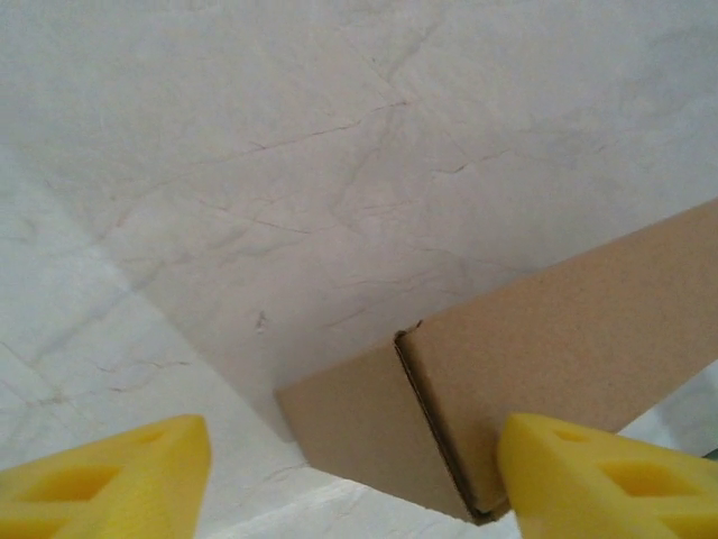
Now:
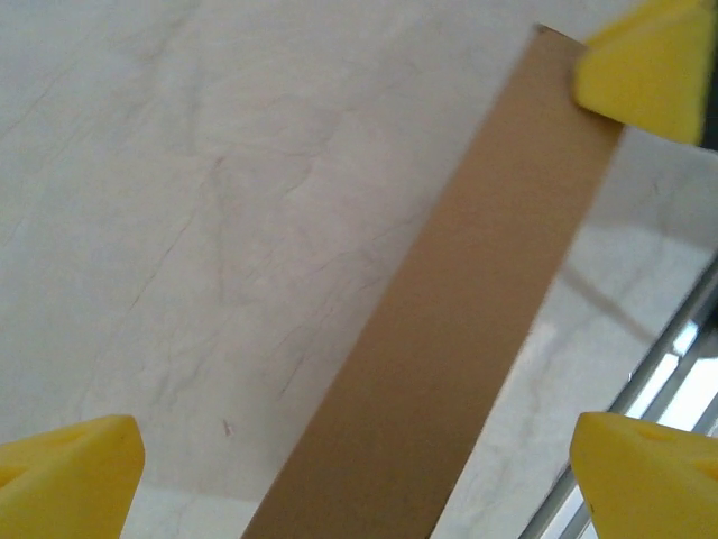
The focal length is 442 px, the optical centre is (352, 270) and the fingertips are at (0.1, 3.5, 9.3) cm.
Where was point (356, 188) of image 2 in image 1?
[486, 210]
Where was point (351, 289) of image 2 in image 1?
[436, 284]
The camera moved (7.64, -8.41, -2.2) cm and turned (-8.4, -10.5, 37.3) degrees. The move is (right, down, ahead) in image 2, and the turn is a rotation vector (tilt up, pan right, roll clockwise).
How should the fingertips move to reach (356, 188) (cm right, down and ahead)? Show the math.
Match in image 1: (486, 210)
Lens distortion: small
Without the rotation = (486, 210) rotated by (8.4, 10.5, -37.3) degrees = (488, 35)
Parallax in y = 35 - 188 = -153 px
Pixels from centre = 35 - 270 = -235 px
Depth = (focal length * move down - pixels from centre * move ahead) / parallax = (442 * (-8.41) - (-235) * (-2.2)) / (-153) = (-3717.22 - 517) / (-153) = -4234.22 / (-153) = 27.7 cm
Right of the camera = (x - centre x) * depth / focal length = (356 - 352) * 27.7 / 442 = 0.3 cm
Down from the camera = (y - centre y) * depth / focal length = (188 - 270) * 27.7 / 442 = -5.1 cm
Offset = (right, down, depth) - fingertips = (0.3, -5.1, 27.7) - (0.1, 3.5, 9.3) = (0.2, -8.6, 18.4) cm
Is that point where the fingertips would close? no
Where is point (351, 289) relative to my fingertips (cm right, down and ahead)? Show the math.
Match in image 1: (436, 284)
Lens distortion: small
Without the rotation = (436, 284) rotated by (8.4, 10.5, -37.3) degrees = (489, 138)
Parallax in y = 138 - 289 = -151 px
Pixels from centre = 138 - 270 = -132 px
Depth = (focal length * move down - pixels from centre * move ahead) / parallax = (442 * (-8.41) - (-132) * (-2.2)) / (-151) = (-3717.22 - 290.4) / (-151) = -4007.62 / (-151) = 26.5 cm
Right of the camera = (x - centre x) * depth / focal length = (351 - 352) * 26.5 / 442 = -0.1 cm
Down from the camera = (y - centre y) * depth / focal length = (289 - 270) * 26.5 / 442 = 1.1 cm
Offset = (right, down, depth) - fingertips = (-0.1, 1.1, 26.5) - (0.1, 3.5, 9.3) = (-0.2, -2.4, 17.2) cm
Is that point where the fingertips would close? no
